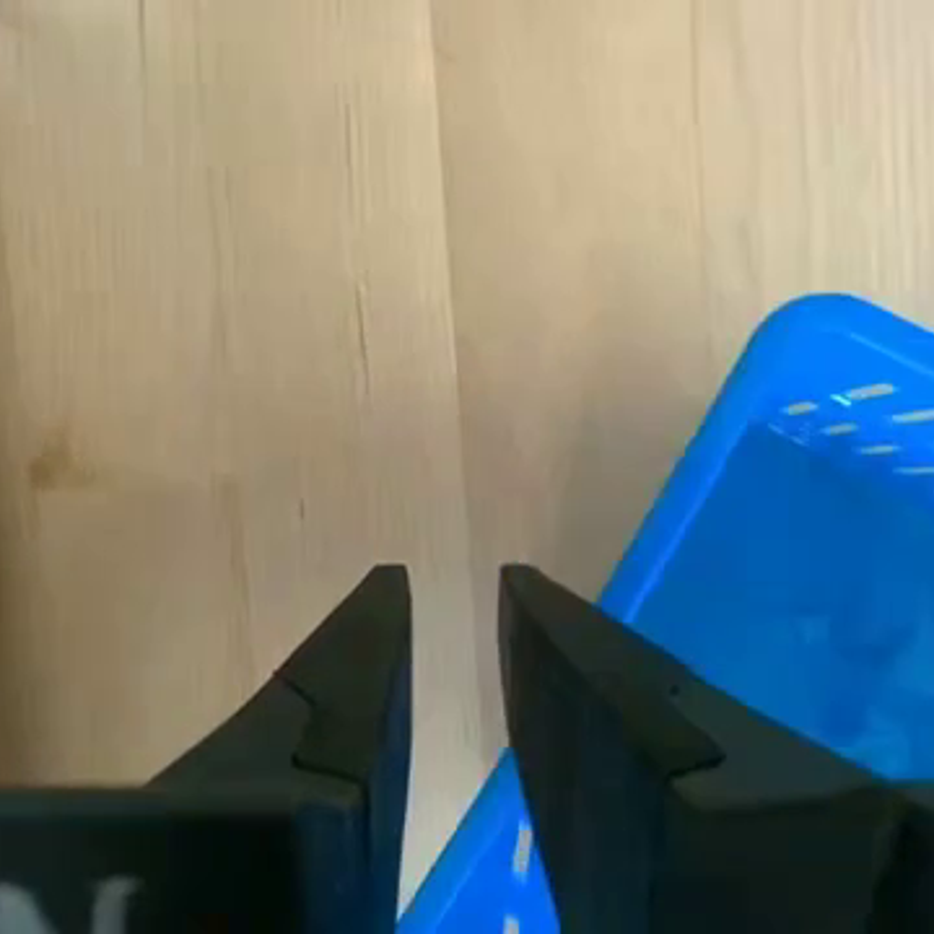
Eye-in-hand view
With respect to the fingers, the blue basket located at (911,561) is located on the right.
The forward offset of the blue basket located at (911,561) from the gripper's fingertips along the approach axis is 29 millimetres.
